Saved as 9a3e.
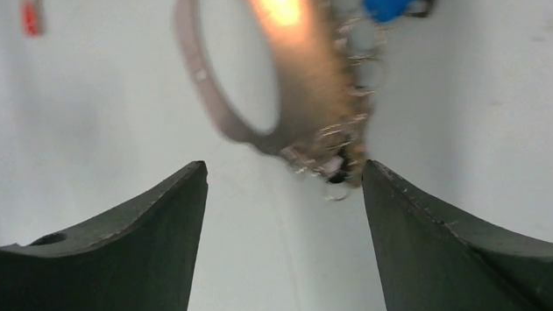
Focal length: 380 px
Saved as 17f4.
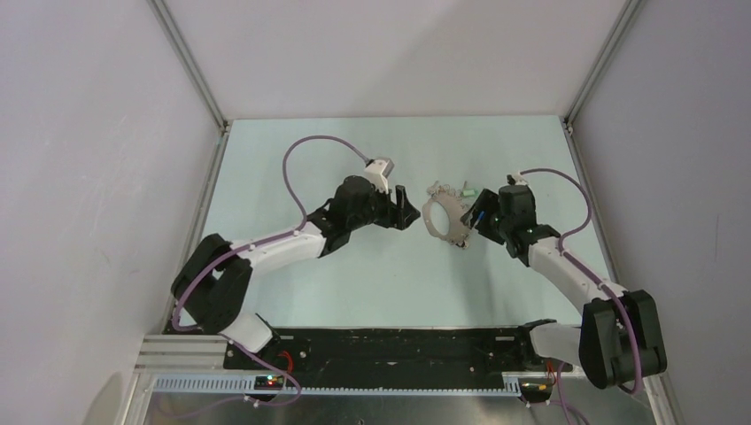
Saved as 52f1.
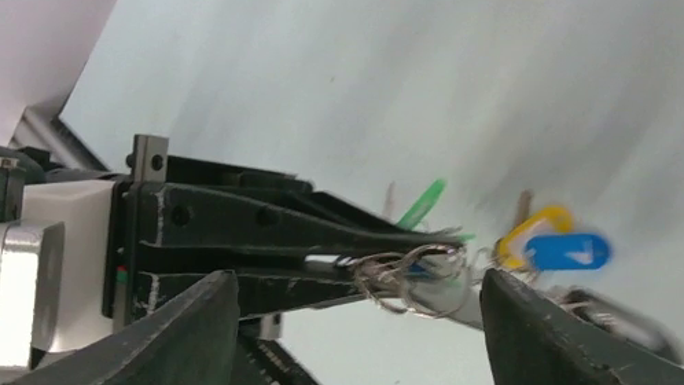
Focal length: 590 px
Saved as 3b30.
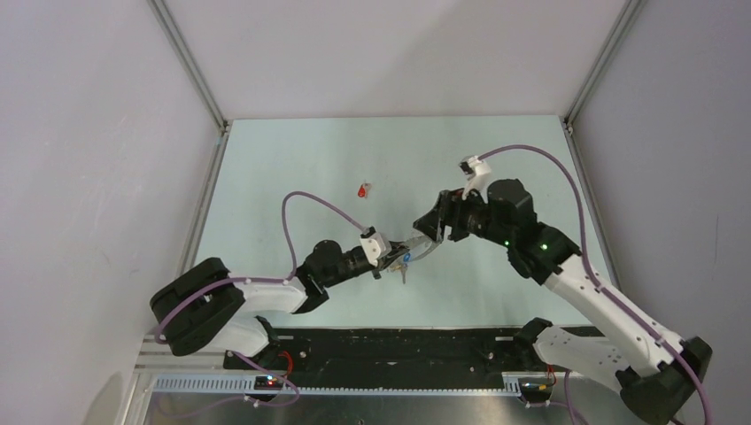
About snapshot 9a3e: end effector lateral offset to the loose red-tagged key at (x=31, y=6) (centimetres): 23 to the left
